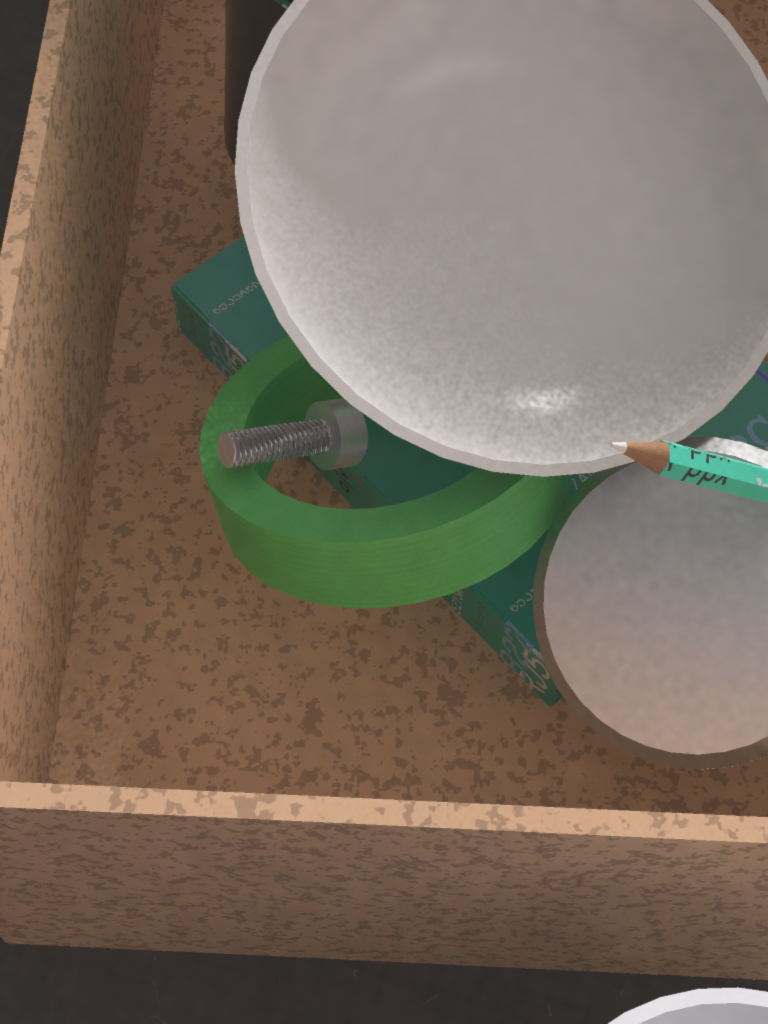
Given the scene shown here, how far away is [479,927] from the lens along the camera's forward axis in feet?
1.35

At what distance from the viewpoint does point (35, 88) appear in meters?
0.43

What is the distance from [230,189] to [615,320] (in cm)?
17.6

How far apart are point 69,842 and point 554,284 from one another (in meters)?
0.20

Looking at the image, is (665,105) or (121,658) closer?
(665,105)

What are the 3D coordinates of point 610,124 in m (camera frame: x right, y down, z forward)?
(0.063, -0.108, 0.458)

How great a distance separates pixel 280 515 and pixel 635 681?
0.330 ft

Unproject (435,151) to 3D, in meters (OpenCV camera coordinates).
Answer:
(0.014, -0.098, 0.447)

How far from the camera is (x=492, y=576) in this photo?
0.47 metres

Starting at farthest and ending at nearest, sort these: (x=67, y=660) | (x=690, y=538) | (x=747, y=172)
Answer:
(x=67, y=660)
(x=747, y=172)
(x=690, y=538)

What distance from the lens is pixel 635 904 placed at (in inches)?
15.16

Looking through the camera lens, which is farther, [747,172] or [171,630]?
[171,630]

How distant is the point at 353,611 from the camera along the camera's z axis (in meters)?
0.49

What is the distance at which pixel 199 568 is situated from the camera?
49.9cm

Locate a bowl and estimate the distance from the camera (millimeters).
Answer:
[513, 218], 449 millimeters

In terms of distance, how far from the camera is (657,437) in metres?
0.42

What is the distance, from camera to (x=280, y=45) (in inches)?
16.25

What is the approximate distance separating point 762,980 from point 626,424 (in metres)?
0.15
